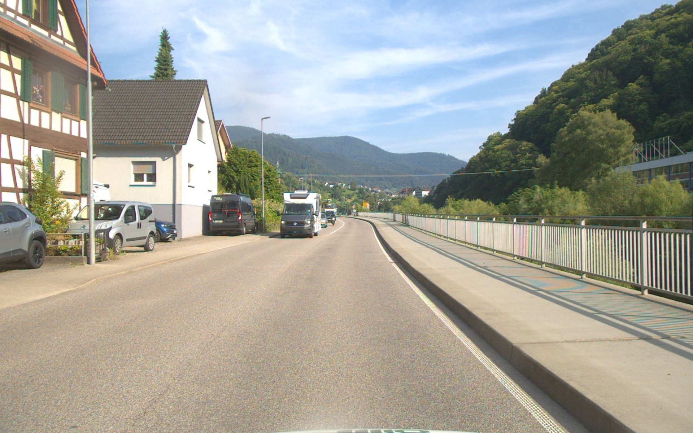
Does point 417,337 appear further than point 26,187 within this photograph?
No

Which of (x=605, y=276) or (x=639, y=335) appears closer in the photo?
(x=639, y=335)

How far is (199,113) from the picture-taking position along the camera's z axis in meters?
35.7

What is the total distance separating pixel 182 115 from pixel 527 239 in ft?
78.1

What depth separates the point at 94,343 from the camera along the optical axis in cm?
687

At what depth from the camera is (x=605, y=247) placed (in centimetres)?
1076

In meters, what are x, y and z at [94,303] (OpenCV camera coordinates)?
(-4.38, 1.47, 9.89)

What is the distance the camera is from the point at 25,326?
7.86m

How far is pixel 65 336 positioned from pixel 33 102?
12939 millimetres

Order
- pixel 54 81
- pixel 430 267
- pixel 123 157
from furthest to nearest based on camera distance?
pixel 123 157, pixel 54 81, pixel 430 267

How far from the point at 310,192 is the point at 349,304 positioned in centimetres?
2922

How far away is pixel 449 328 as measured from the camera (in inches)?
316

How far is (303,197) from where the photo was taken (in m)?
38.4

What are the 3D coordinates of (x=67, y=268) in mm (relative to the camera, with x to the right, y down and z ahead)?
(-7133, 1320, 14610)

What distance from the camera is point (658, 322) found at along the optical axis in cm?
713

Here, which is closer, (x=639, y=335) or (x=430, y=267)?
(x=639, y=335)

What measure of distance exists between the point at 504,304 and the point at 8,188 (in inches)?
571

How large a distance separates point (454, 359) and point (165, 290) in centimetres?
721

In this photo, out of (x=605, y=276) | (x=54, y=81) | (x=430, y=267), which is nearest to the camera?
(x=605, y=276)

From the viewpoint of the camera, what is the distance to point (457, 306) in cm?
950

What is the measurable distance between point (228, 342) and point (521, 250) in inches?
430

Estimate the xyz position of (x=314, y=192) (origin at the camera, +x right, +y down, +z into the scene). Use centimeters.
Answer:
(-251, -128, 3914)

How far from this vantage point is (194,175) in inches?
1360
